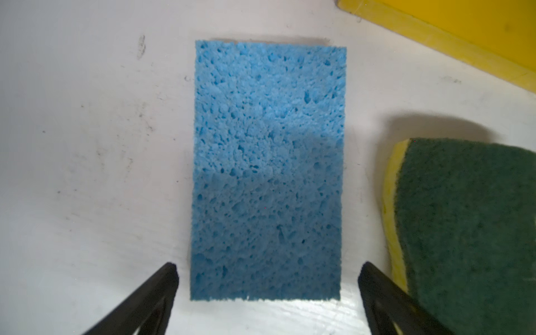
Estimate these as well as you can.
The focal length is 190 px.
Tell me the distance from the viewpoint to the light blue sponge at x=268, y=168. Answer in centimeters. approximately 9.2cm
pointing at the light blue sponge at x=268, y=168: required horizontal and vertical move
Answer in centimeters. 0.1cm right, 4.5cm up
